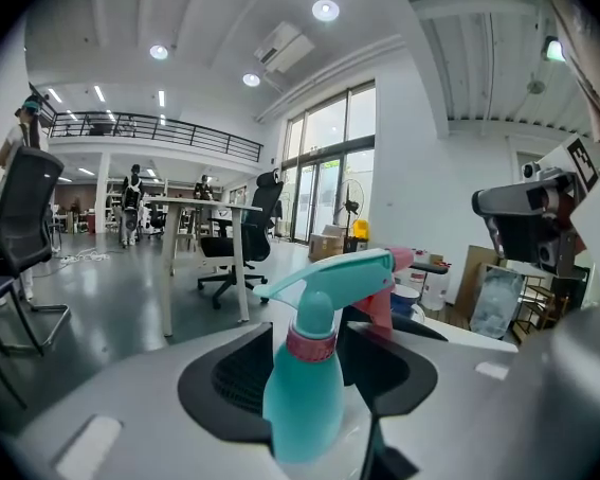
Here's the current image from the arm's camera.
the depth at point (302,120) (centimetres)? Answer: around 461.8 centimetres
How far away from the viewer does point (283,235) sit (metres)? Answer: around 5.067 metres
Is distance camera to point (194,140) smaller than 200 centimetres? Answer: no
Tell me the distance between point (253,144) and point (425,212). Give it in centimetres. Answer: around 591.5 centimetres
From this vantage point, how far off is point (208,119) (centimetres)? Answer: around 425.1 centimetres
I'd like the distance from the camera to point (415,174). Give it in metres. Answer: around 2.146 metres
